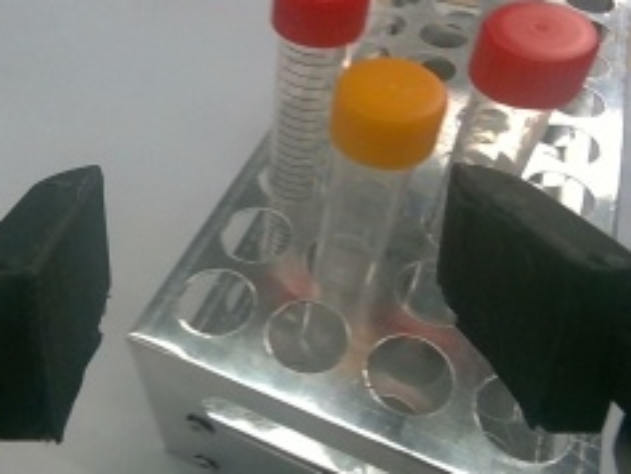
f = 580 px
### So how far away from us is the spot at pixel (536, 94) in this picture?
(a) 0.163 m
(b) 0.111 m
(b)

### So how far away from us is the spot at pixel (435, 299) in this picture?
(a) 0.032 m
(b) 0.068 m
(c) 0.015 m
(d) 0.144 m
(d)

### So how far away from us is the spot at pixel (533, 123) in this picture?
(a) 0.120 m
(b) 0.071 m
(a)

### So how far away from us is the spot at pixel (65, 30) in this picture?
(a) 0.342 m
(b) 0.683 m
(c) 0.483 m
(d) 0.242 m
(a)

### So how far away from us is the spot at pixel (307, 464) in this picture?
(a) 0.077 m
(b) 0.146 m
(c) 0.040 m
(b)

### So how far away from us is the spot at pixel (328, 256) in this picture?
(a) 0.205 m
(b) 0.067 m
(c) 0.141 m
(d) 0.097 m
(c)

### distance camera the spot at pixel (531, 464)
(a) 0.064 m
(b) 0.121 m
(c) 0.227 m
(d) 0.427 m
(b)

